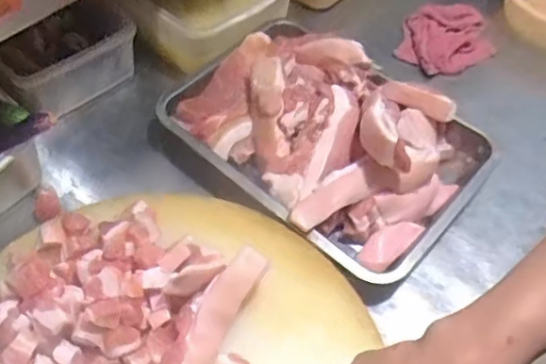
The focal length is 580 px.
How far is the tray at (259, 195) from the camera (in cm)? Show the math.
Edges: (194, 75), (447, 230)
Physical size ≈ 34.4 cm
Apparent size = √((447 - 194)² + (230 - 75)²) = 297 px
Depth = focal length × physical size / apparent size = 580 × 34.4 / 297 = 67.2 cm
